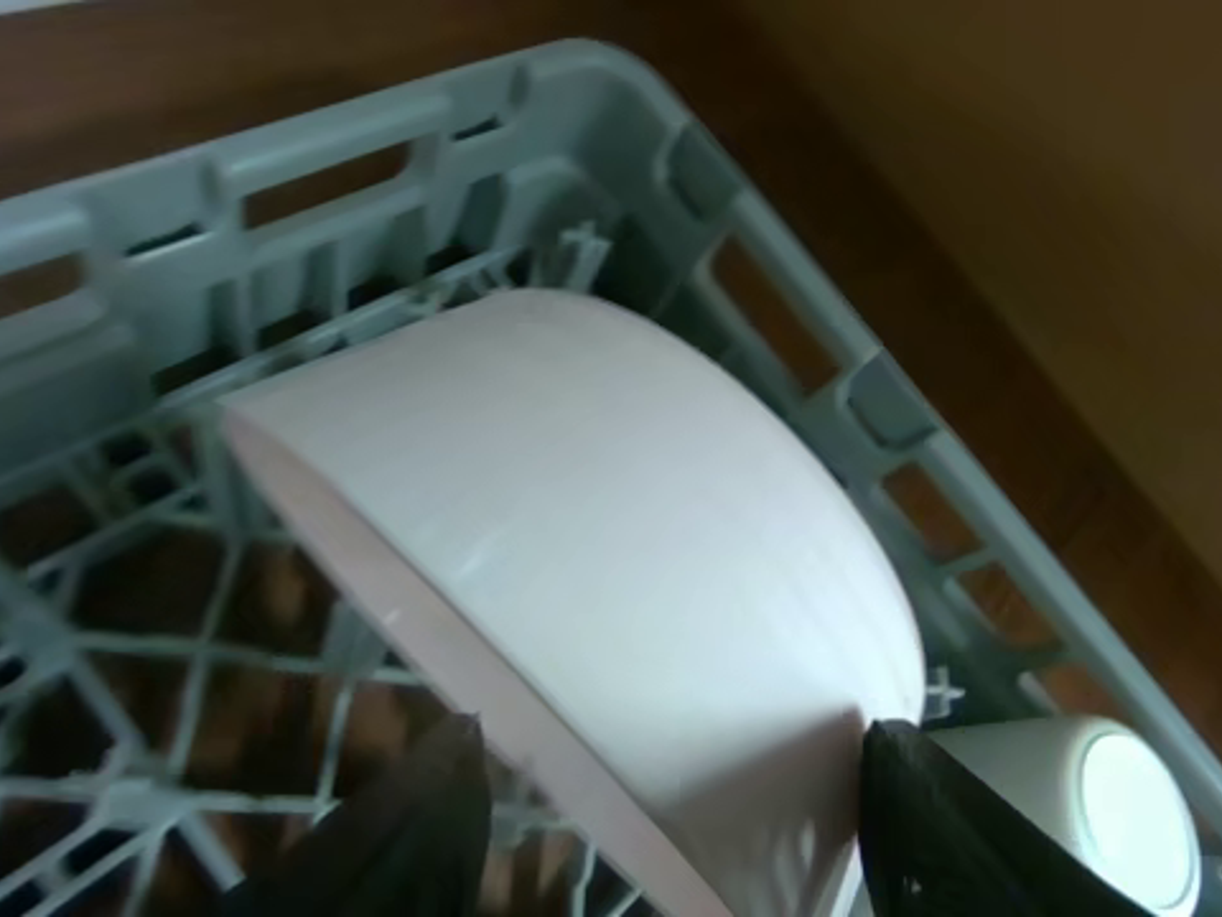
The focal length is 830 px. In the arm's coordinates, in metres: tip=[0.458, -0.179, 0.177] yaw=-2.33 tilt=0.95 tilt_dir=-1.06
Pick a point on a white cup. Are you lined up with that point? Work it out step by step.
White cup: at (1116, 796)
Where the gripper would land if it went straight down: (670, 759)
Error right in the image ≈ 0.169 m
Error up in the image ≈ 0.006 m (measured parallel to the ground, though from here the point appears below the landing spot)
Image right, in the arm's axes = (cos(yaw), sin(yaw)) = (cos(-2.33), sin(-2.33)) = (-0.688, -0.725)
Image up, in the arm's axes = (-sin(yaw), cos(yaw)) = (0.725, -0.688)
Move = error right × image right + error up × image up = 0.169 × (-0.688, -0.725) + 0.006 × (0.725, -0.688) = (-0.112, -0.127) m
Goal = tip + move = (0.458, -0.179) + (-0.112, -0.127) = (0.346, -0.306) m
Distance to move = √((-0.112)² + (-0.127)²) = 0.169 m
Lined up (within 0.02 m)? 0.169 ≥ 0.02, so no
